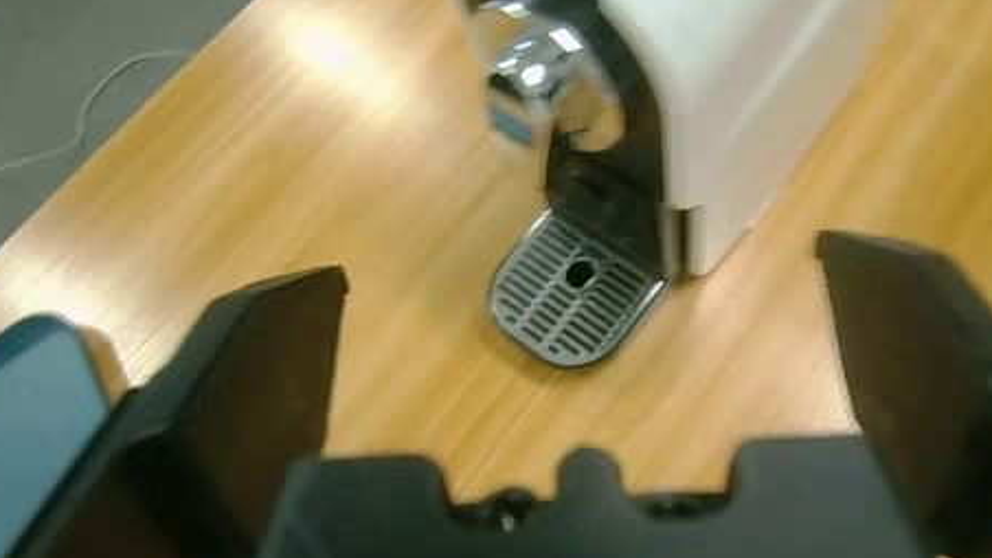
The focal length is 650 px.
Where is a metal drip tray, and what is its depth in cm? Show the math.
Position in the image: (569, 295)
Edge pixels: (507, 256), (626, 335)
Apparent size = √((626 - 507)² + (335 - 256)²) = 143 px
Real size ≈ 8.3 cm
Distance = focal length · real size / apparent size = 650 · 8.3 / 143 = 37.7 cm
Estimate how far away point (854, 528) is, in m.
0.05
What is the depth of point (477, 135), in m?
0.44
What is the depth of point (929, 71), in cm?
40.7
